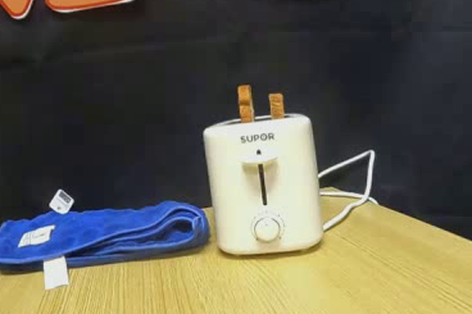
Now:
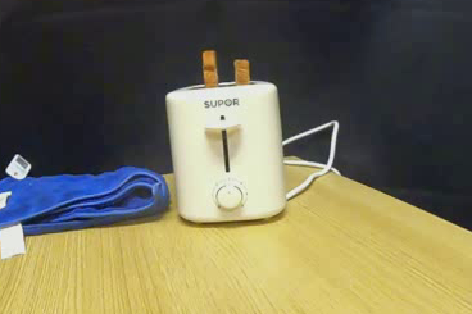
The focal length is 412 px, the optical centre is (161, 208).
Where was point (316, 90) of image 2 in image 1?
[350, 121]
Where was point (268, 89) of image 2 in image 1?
[303, 121]
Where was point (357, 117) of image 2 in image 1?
[392, 145]
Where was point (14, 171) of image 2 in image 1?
[57, 205]
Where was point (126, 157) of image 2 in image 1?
[166, 191]
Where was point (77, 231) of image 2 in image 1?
[119, 263]
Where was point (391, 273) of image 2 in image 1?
[424, 298]
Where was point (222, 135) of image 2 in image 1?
[259, 169]
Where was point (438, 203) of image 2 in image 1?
out of view
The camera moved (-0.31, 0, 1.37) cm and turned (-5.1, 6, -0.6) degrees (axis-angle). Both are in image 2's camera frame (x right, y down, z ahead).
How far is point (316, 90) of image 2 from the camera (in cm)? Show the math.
Same point in image 1: (350, 121)
Lens distortion: too large to triangulate
Estimated depth ≈ 66.7 cm
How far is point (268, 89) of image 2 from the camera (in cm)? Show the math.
Same point in image 1: (303, 121)
Lens distortion: too large to triangulate
Estimated depth ≈ 42.1 cm
